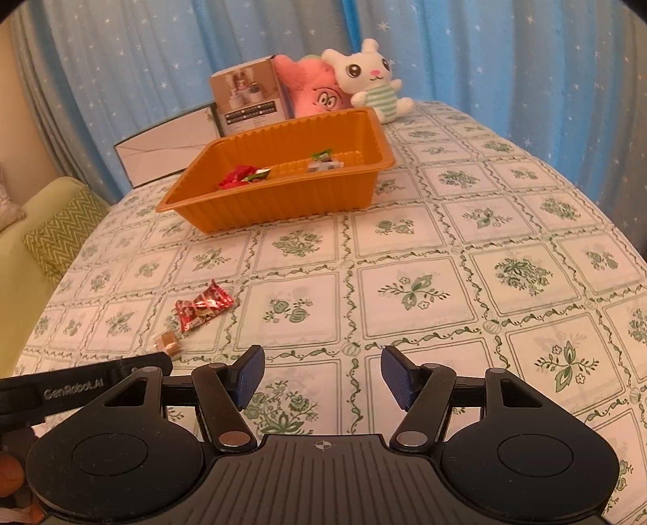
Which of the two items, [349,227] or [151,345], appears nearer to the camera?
[151,345]

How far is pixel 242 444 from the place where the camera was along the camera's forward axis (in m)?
0.055

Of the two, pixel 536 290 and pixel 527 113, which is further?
pixel 527 113

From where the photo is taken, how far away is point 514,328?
0.185 meters

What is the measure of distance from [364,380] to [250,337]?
0.099 meters

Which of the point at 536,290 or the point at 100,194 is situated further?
the point at 100,194

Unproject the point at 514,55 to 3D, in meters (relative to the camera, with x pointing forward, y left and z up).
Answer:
(0.515, -0.516, 0.601)

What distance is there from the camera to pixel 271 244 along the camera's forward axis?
0.318m

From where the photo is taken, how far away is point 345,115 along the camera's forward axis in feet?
1.339

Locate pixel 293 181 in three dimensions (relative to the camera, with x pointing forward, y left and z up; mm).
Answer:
(281, 28, 94)

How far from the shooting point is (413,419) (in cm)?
6.4

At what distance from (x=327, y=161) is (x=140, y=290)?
0.295 m

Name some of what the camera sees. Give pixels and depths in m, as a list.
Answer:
- brown candy (168, 343): 0.232 m
- red candy (204, 304): 0.254 m

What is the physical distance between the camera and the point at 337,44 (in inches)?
23.04

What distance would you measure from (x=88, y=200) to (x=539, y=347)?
1.522 meters

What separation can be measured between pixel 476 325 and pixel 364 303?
8.9 cm

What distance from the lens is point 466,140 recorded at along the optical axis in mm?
418

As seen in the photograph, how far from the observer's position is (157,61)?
2.315 ft
